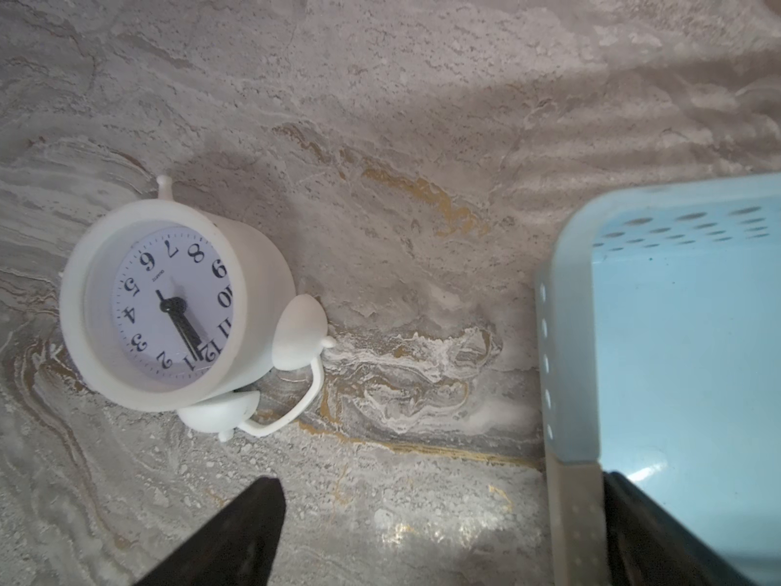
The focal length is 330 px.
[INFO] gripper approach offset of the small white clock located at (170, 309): 6.5 cm
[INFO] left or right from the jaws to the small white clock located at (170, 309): left
